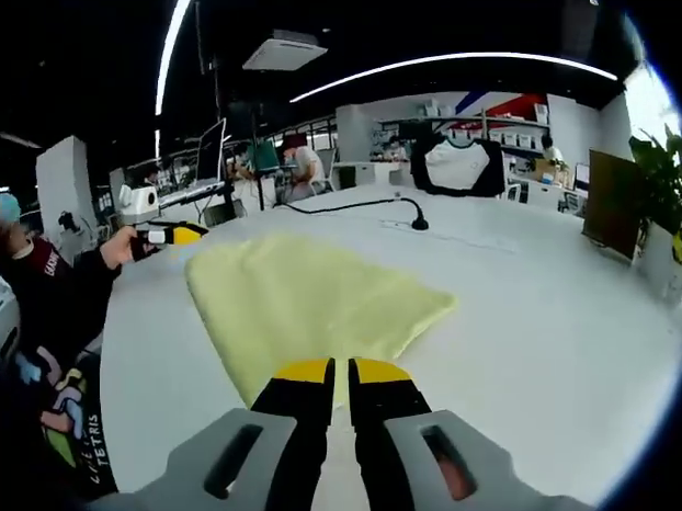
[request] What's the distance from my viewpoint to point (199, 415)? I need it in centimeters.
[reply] Around 12.0 centimetres.
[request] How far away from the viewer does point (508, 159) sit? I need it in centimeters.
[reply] Around 207.3 centimetres.
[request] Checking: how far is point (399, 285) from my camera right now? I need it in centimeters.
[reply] Around 26.8 centimetres.
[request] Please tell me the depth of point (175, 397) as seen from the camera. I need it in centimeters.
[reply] Around 12.9 centimetres.
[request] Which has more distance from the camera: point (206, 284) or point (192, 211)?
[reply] Point (192, 211).
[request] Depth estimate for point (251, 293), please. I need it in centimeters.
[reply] Around 27.7 centimetres.
